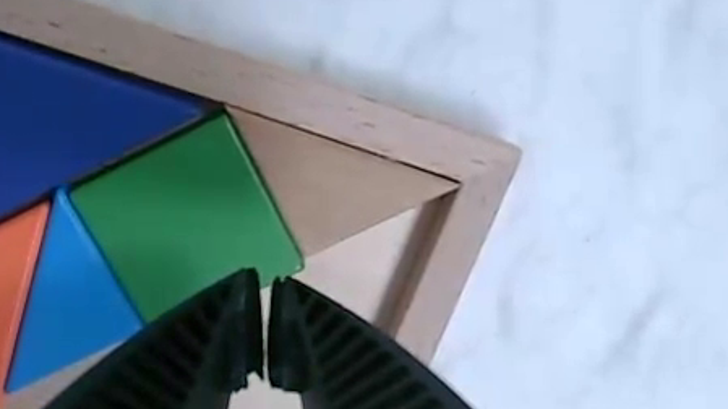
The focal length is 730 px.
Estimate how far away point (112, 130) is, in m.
0.147
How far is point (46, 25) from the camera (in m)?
0.143
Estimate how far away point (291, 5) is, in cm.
15.2
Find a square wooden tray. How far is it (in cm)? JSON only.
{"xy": [386, 193], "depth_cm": 15.2}
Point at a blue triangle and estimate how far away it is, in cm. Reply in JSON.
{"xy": [81, 314], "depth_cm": 15.6}
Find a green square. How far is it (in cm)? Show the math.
Pixel: (182, 216)
Opposite edges: (113, 268), (265, 188)
Size in pixels = √((265 - 113)² + (268 - 188)²) = 172 px
Physical size ≈ 3.6 cm
Distance from the camera = focal length · physical size / size in pixels = 730 · 3.6 / 172 = 15.3 cm
